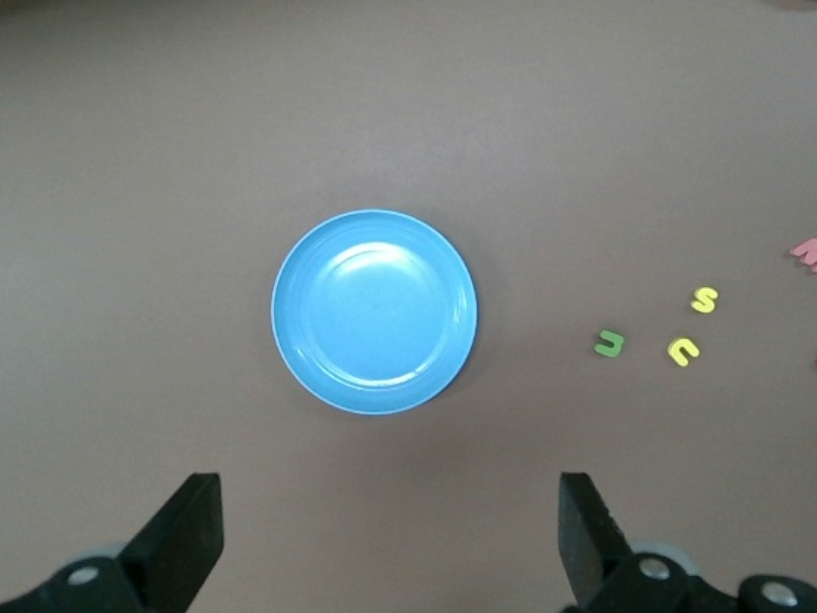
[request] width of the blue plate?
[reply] roughly 19.6 centimetres
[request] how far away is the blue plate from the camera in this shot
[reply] 56.8 centimetres from the camera.
